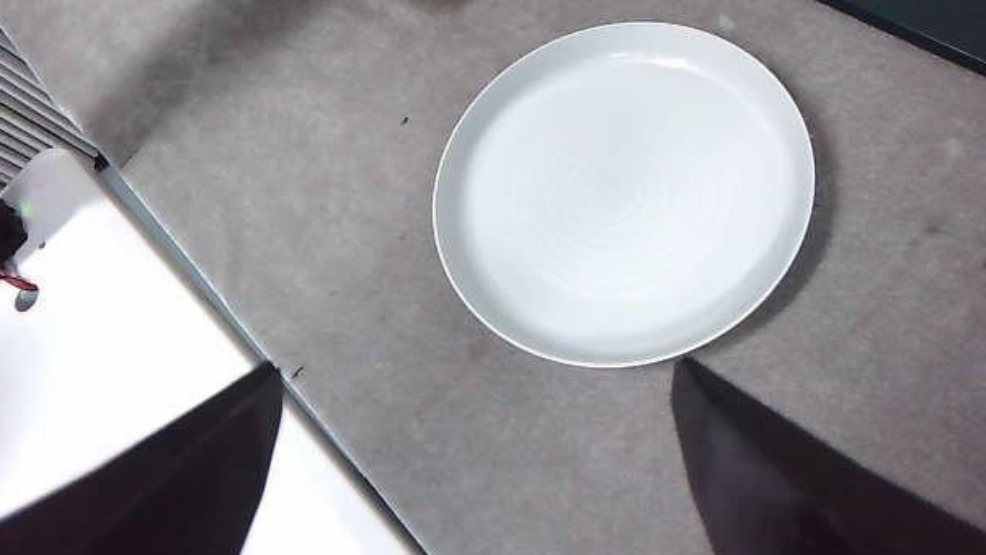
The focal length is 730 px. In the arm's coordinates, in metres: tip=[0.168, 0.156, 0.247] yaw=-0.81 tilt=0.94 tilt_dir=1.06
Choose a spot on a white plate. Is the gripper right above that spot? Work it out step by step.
White plate: pixel (624, 185)
Going straight down, the gripper lands at: (678, 526)
Error right in the picture ≈ -0.005 m
Error up in the picture ≈ 0.158 m
Picture right, in the arm's axes = (cos(yaw), sin(yaw)) = (cos(-0.81), sin(-0.81)) = (0.689, -0.724)
Picture up, in the arm's axes = (-sin(yaw), cos(yaw)) = (0.724, 0.689)
Move = error right × picture right + error up × picture up = -0.005 × (0.689, -0.724) + 0.158 × (0.724, 0.689) = (0.111, 0.112) m
Goal = tip + move = (0.168, 0.156) + (0.111, 0.112) = (0.279, 0.268) m
Length of the move = √(0.111² + 0.112²) = 0.158 m
Lined up (within 0.02 m)? 0.158 ≥ 0.02, so no
